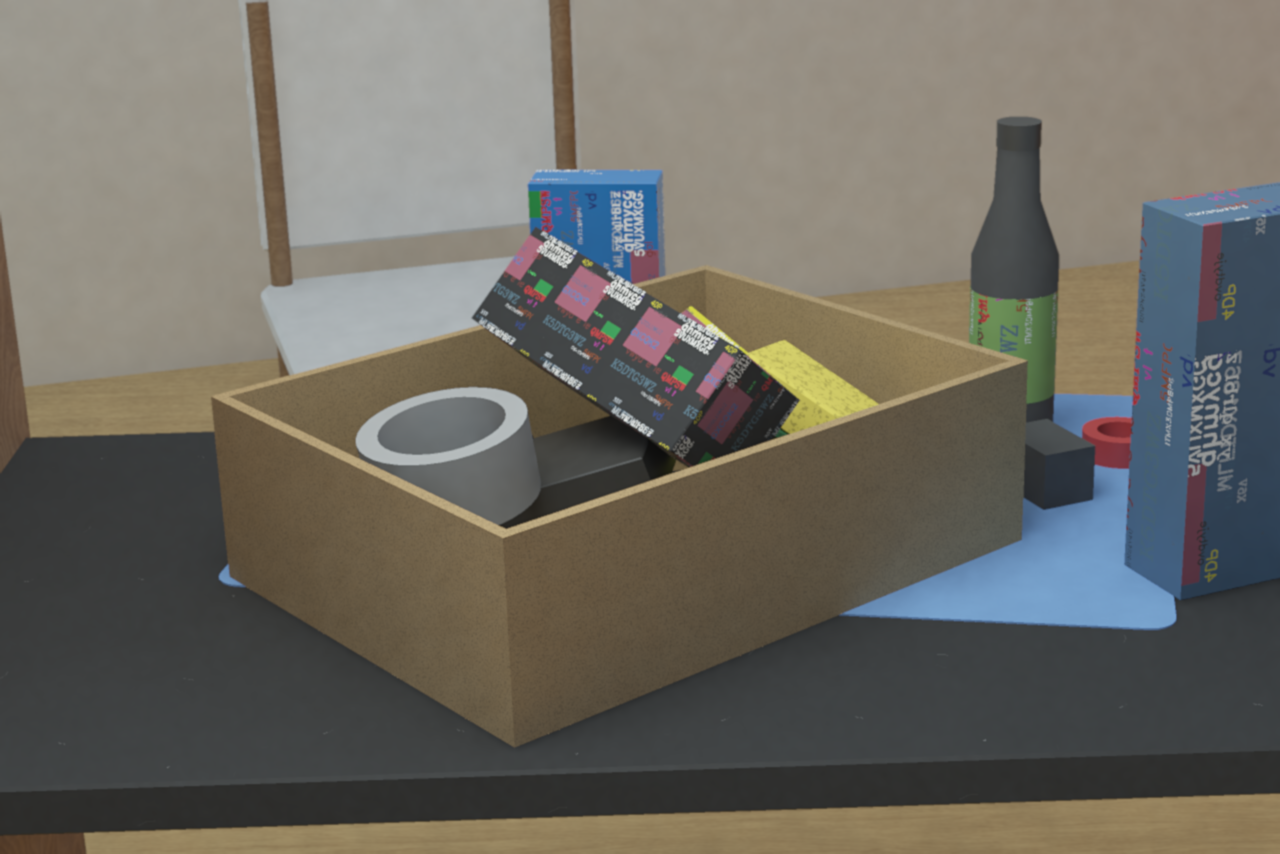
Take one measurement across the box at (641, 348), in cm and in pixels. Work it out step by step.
True size ≈ 7.3 cm
Edge pixels: (601, 409), (669, 307)
Size in pixels = √((669 - 601)² + (409 - 307)²) = 123 px
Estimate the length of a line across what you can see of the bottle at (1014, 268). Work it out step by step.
True size ≈ 5.8 cm
Edge pixels: (971, 267), (1058, 270)
Size in pixels = √((1058 - 971)² + (270 - 267)²) = 87 px
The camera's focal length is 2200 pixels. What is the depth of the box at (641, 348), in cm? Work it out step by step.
Distance = focal length · true size / size in pixels = 2200 · 7.3 / 123 = 130.6 cm
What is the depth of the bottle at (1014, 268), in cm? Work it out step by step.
Distance = focal length · true size / size in pixels = 2200 · 5.8 / 87 = 146.7 cm
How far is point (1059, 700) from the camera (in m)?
1.190
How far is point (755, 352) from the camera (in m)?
1.377
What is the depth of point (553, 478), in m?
1.298
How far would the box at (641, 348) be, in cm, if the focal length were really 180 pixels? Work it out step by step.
Distance = focal length · true size / size in pixels = 180 · 7.3 / 123 = 10.7 cm
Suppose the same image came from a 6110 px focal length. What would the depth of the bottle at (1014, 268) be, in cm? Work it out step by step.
Distance = focal length · true size / size in pixels = 6110 · 5.8 / 87 = 407.3 cm
